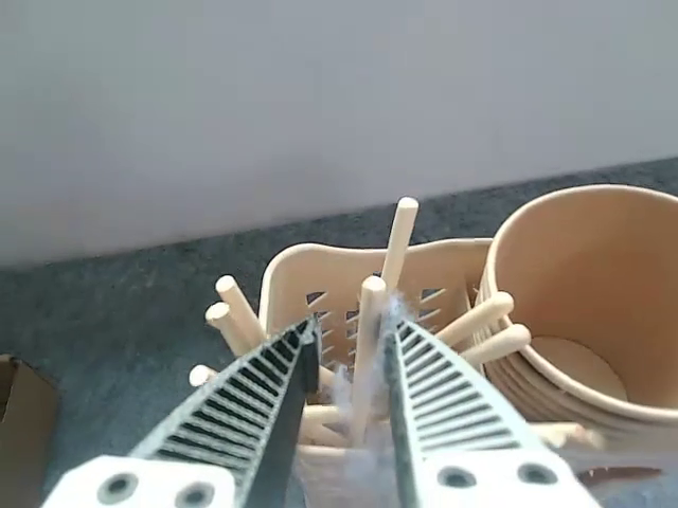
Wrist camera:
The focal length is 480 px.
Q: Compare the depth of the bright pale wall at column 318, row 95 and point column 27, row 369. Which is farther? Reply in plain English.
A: It would be the bright pale wall at column 318, row 95.
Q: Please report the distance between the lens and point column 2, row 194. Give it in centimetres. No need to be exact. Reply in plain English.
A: Looks like 33 cm.
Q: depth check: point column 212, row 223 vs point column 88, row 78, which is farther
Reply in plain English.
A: I think point column 212, row 223.
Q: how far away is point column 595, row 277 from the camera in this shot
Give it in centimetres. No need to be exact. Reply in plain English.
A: 17 cm.
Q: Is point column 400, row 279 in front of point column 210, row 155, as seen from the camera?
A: yes
